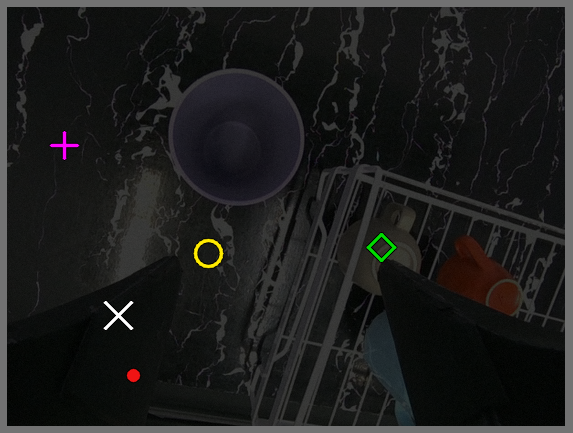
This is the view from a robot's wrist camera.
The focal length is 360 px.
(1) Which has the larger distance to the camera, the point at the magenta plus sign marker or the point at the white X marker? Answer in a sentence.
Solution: The point at the magenta plus sign marker is further away.
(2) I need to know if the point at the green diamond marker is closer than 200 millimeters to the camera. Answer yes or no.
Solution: No.
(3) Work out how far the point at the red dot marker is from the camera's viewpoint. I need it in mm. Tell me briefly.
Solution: The depth is 102 millimeters.
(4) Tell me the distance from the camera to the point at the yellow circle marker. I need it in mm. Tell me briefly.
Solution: 362 millimeters.
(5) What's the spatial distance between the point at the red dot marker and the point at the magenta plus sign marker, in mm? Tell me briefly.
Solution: Roughly 299 millimeters.
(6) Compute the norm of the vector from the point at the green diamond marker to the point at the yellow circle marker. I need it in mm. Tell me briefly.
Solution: Roughly 173 millimeters.
